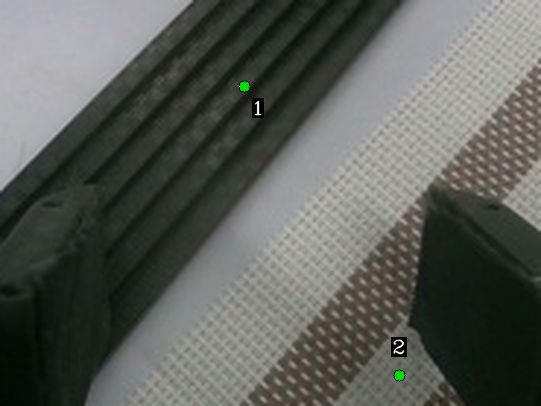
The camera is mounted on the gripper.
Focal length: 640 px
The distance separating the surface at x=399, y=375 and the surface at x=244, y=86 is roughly 5.9 centimetres.
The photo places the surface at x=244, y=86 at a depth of 12.0 centimetres.
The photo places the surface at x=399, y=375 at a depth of 11.1 centimetres.
